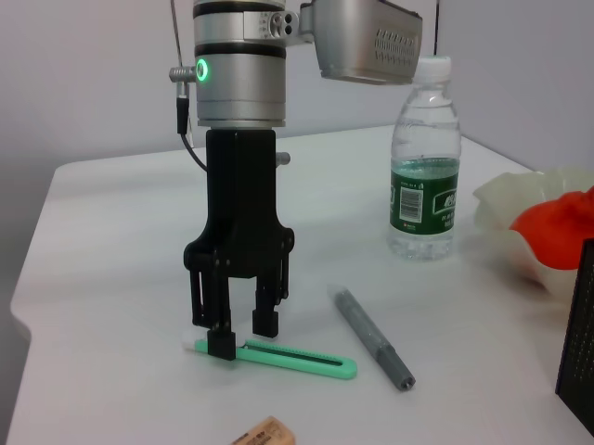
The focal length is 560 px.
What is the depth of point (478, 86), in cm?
81.9
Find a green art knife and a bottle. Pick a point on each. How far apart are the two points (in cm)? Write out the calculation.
Green art knife: pixel (297, 360), depth: about 38.9 cm
Bottle: pixel (424, 167), depth: about 48.7 cm
Offset across the image: about 18.0 cm
Depth offset = 48.7 - 38.9 = 9.8 cm
Straight-line distance = sqrt(offset across the image^2 + depth offset^2) = sqrt(18.0^2 + 9.8^2) = 20.5 cm
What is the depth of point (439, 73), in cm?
46.4
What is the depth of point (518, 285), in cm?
48.3
